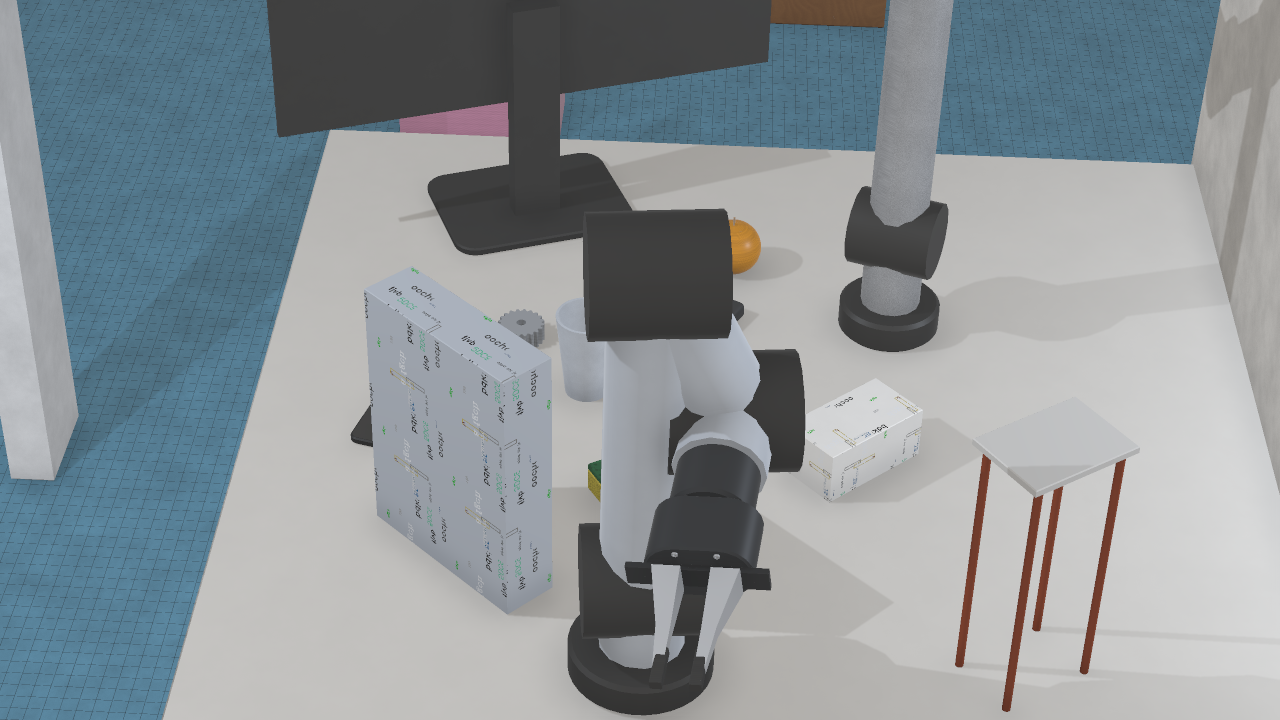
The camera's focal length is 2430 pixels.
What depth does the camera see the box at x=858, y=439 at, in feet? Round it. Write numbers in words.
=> eight feet
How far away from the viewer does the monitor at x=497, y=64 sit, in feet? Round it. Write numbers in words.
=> nine feet
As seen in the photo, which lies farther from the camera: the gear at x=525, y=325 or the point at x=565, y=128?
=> the point at x=565, y=128
